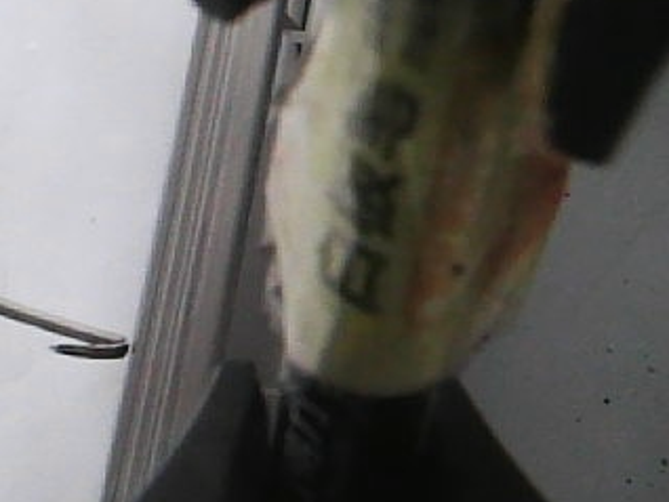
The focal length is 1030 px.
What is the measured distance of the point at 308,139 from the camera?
0.273ft

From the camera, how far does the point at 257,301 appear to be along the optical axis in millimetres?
234

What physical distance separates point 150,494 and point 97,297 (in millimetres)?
137

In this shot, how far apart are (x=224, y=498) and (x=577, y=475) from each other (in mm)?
959

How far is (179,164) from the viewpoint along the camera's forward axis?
0.23 meters

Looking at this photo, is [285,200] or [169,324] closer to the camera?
[285,200]

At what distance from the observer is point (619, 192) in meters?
1.03

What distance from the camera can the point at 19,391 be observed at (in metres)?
0.21

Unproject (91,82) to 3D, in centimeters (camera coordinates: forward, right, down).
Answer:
(21.6, -5.1, -3.5)

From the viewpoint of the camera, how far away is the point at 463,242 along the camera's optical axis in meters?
0.08

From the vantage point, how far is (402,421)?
93mm

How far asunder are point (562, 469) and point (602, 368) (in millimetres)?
101

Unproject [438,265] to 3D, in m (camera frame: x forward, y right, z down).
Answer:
(0.084, 0.008, 0.001)

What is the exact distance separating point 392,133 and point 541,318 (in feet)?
3.19

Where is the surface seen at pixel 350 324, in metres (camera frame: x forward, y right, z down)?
(0.087, 0.001, 0.006)

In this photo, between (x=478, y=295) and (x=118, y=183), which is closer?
(x=478, y=295)

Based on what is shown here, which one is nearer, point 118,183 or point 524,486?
point 524,486

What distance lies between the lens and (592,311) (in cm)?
101.4

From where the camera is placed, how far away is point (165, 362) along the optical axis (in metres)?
0.22

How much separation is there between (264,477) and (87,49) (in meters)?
0.14
